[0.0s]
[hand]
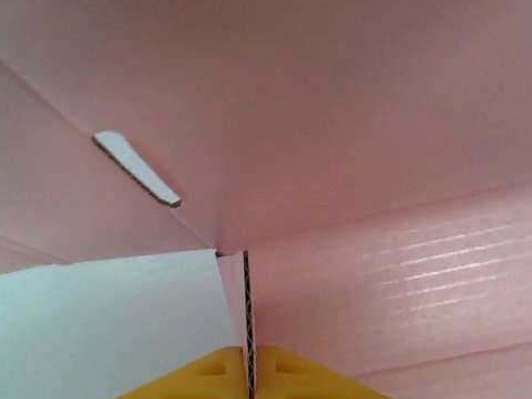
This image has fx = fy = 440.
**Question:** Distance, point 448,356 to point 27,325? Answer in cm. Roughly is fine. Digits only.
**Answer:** 13

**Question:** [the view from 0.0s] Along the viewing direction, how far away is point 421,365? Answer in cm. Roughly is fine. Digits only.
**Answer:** 12

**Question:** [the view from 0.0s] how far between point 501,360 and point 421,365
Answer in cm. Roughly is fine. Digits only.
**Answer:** 2

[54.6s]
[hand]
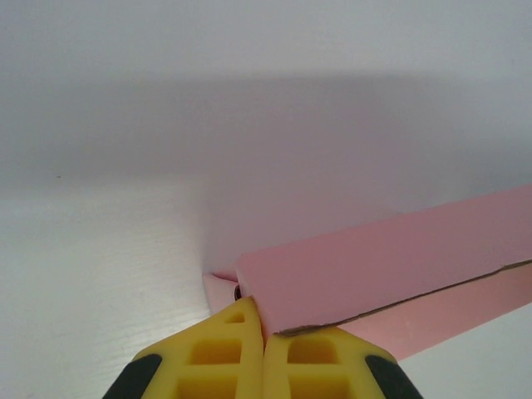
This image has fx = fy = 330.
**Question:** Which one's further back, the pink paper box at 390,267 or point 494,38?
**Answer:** point 494,38

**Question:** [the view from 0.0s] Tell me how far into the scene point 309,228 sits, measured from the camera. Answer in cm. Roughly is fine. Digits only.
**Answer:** 13

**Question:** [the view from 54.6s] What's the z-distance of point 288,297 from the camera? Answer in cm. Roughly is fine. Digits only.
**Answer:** 8

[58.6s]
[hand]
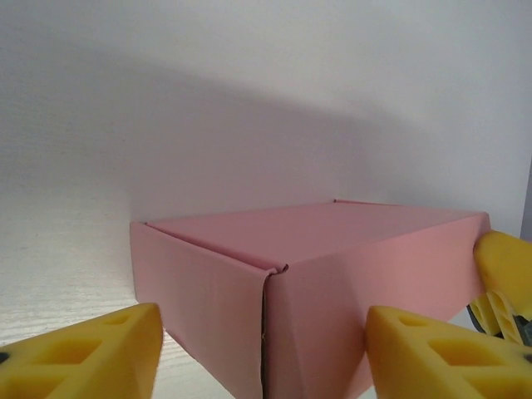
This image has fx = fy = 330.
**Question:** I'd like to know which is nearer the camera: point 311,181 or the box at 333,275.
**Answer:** box at 333,275

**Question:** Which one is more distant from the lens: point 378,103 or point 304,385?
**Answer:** point 378,103

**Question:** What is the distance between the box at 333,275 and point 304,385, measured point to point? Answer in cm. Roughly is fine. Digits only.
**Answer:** 3

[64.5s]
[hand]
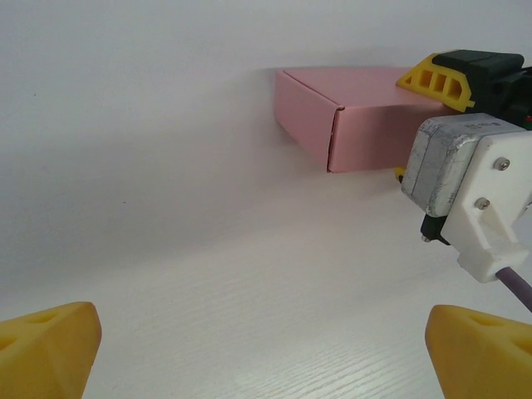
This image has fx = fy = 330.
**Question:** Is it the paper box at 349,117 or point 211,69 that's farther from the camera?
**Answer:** point 211,69

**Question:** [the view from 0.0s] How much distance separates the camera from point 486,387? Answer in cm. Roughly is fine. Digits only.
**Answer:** 11

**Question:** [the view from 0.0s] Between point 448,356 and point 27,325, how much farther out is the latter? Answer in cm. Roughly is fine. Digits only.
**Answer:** 2

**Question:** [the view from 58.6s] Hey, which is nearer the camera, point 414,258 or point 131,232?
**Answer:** point 414,258

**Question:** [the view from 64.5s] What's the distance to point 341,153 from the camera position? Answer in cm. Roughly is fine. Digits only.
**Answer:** 19

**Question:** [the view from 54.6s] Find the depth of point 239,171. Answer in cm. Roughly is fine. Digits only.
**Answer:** 20

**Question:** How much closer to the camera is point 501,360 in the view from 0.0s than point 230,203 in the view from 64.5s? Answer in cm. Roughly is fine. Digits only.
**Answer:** 13

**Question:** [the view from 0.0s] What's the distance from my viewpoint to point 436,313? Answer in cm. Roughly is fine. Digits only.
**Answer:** 12

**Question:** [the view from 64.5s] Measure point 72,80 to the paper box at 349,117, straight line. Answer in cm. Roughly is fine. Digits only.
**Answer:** 20

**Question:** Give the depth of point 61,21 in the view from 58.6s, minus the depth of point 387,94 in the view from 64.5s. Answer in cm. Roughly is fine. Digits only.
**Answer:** -8

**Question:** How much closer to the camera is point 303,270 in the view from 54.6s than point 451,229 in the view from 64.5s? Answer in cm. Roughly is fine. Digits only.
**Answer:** 6

